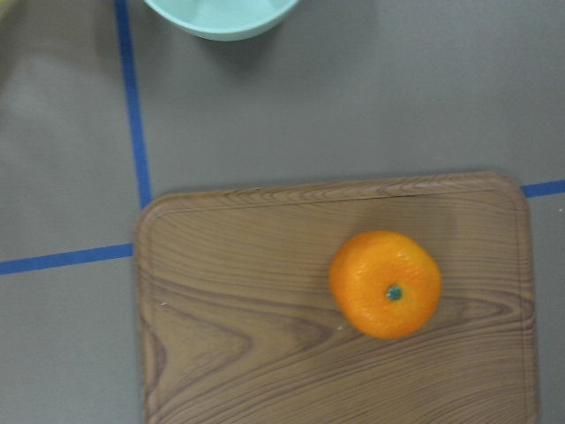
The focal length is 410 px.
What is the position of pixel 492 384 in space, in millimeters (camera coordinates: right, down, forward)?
(161, 131, 316)

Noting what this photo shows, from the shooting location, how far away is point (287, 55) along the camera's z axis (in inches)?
12.88

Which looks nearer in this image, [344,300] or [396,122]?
[344,300]

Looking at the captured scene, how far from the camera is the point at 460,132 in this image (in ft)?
1.068

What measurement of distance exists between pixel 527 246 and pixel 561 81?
13.5 centimetres

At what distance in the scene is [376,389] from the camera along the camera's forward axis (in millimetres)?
315

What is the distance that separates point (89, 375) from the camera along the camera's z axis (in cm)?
32.2

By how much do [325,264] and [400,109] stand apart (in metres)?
0.137

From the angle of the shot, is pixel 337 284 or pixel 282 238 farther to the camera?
pixel 282 238

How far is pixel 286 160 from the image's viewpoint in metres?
0.325

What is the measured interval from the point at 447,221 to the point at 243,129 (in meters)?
0.173

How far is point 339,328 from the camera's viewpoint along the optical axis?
314mm

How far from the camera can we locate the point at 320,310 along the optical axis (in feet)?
1.030

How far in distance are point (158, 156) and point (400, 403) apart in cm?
26.8

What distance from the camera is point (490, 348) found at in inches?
12.35

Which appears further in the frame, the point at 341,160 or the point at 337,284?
the point at 341,160

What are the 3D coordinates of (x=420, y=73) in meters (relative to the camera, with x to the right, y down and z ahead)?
(0.109, -0.112, 0.326)

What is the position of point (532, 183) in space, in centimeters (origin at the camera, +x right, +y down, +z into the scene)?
(19.8, -2.5, 32.5)

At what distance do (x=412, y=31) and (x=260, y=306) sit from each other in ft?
0.813

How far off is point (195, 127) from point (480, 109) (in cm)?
22.7

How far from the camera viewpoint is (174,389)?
1.028ft
